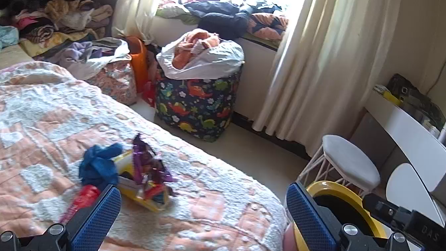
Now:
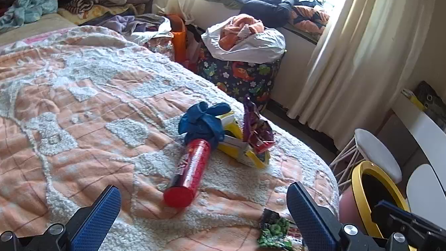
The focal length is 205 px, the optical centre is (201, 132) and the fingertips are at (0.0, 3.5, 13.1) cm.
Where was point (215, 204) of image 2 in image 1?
out of view
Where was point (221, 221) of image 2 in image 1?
out of view
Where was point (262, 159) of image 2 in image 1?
[160, 202]
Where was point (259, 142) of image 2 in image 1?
[149, 185]
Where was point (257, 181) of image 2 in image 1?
[155, 225]
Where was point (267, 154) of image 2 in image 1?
[167, 195]
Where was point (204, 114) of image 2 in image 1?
[94, 159]
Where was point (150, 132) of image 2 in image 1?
[54, 177]
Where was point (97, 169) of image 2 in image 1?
[6, 214]
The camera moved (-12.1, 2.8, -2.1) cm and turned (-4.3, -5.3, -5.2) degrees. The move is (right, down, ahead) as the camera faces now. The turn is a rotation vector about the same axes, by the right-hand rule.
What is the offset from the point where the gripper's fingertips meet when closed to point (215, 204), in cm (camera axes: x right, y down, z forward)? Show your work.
Same point in image 1: out of view, so can't triangulate
Depth ~ 21.7 cm
Right of the camera ~ 1.6 cm
Down from the camera ~ 8.1 cm
Offset = (right, down, depth) - fingertips = (1.6, 8.1, 21.7) - (0.0, 3.5, 13.1) = (1.6, 4.6, 8.6) cm
Between the fingers? no
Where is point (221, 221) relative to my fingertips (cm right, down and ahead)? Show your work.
Same point in image 1: out of view, so can't triangulate
Depth ~ 20.1 cm
Right of the camera ~ 2.1 cm
Down from the camera ~ 9.5 cm
Offset = (right, down, depth) - fingertips = (2.1, 9.5, 20.1) - (0.0, 3.5, 13.1) = (2.1, 6.0, 7.0) cm
Between the fingers? no
